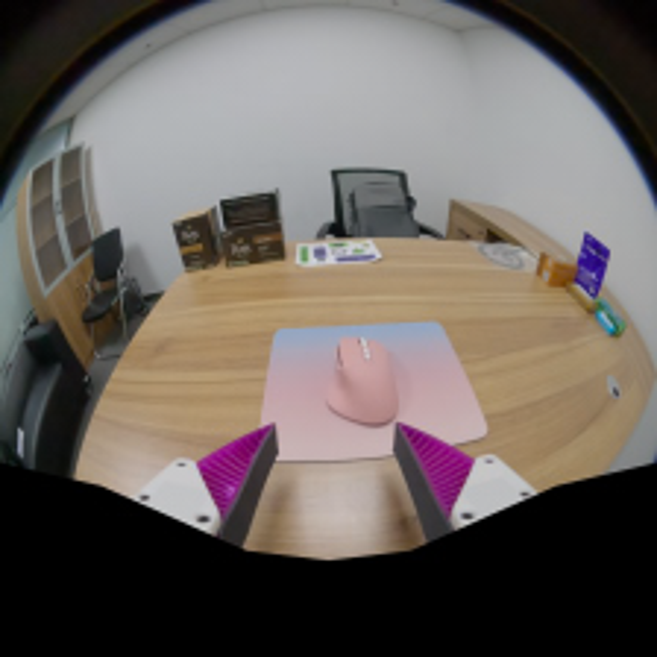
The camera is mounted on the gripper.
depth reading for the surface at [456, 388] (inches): 11
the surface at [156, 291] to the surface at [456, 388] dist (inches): 96
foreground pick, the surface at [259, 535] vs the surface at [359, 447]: surface at [259, 535]
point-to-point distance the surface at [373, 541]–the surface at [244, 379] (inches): 10
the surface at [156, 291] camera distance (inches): 77
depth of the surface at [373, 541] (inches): 6
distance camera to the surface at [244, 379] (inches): 13
